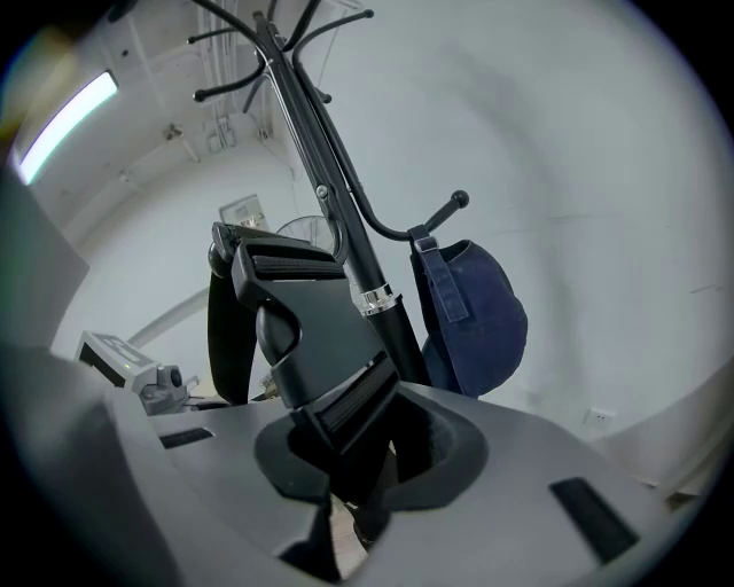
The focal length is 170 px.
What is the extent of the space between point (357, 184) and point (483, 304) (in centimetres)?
17.8

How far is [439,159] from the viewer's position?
427mm

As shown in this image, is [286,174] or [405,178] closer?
[405,178]

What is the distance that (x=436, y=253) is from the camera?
16.3 centimetres

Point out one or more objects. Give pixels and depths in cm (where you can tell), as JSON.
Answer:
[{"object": "buckle", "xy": [304, 334]}, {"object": "navy cap", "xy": [476, 322], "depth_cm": 14.9}]

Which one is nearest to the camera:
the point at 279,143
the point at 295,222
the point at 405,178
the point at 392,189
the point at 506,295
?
the point at 506,295

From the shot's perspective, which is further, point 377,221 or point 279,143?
point 279,143

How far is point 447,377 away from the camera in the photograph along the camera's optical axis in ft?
0.593

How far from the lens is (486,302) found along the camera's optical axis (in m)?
0.150

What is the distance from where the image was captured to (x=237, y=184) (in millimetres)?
1575

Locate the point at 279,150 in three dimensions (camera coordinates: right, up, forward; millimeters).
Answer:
(-1157, 1844, 1703)

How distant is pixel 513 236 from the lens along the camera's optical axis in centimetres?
35.8

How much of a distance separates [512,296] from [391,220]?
2.210 feet

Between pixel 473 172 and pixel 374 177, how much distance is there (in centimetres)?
46.3

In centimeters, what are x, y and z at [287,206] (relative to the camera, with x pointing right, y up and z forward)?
(-96.8, 103.0, 181.0)

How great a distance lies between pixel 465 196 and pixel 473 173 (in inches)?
13.33

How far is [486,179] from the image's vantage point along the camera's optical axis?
1.147 ft

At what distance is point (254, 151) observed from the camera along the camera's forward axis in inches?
62.78
